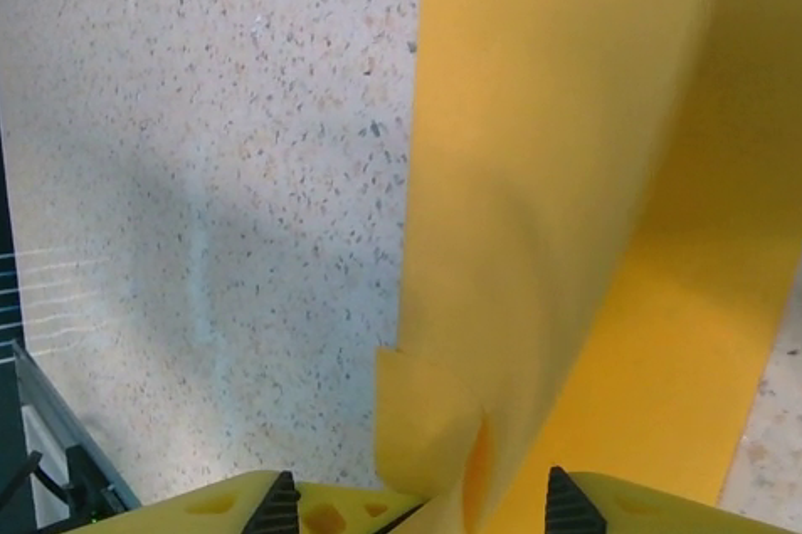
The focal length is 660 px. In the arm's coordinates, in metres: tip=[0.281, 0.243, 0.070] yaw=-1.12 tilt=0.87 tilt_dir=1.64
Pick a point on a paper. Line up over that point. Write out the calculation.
Paper: at (624, 135)
Spot straight below the gripper: (646, 391)
Error right in the image ≈ -0.007 m
Error up in the image ≈ 0.052 m
Image right, in the arm's axes = (cos(yaw), sin(yaw)) = (cos(-1.12), sin(-1.12)) = (0.436, -0.900)
Image up, in the arm's axes = (-sin(yaw), cos(yaw)) = (0.900, 0.436)
Move = error right × image right + error up × image up = -0.007 × (0.436, -0.900) + 0.052 × (0.900, 0.436) = (0.044, 0.029) m
New position = tip + move = (0.281, 0.243) + (0.044, 0.029) = (0.325, 0.272) m
Length of the move = √(0.044² + 0.029²) = 0.053 m
Lined up before moving (within 0.02 m)? 0.053 ≥ 0.02, so no
